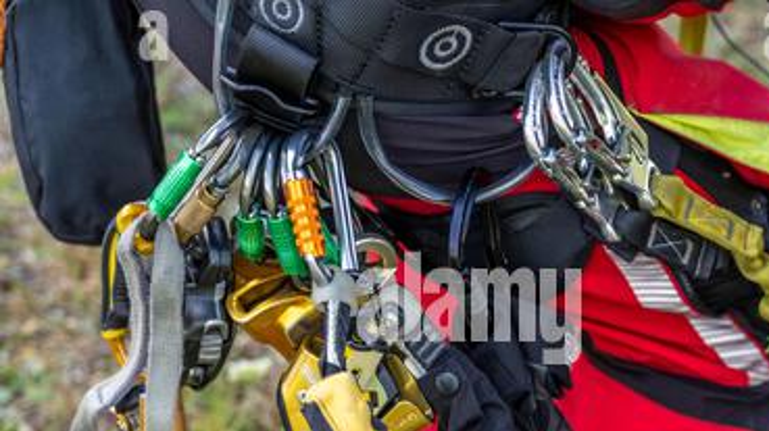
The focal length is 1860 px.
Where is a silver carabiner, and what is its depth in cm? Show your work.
Pixel: (342, 209)
Edges: (330, 144), (353, 271)
Apparent span = √((353 - 330)² + (271 - 144)²) = 129 px
Actual span ≈ 10.2 cm
Depth = focal length · actual span / apparent span = 1860 · 10.2 / 129 = 147.1 cm
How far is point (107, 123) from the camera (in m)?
1.592
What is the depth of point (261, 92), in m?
1.432
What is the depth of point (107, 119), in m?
1.590
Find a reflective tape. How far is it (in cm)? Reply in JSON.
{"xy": [703, 325], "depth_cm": 169.7}
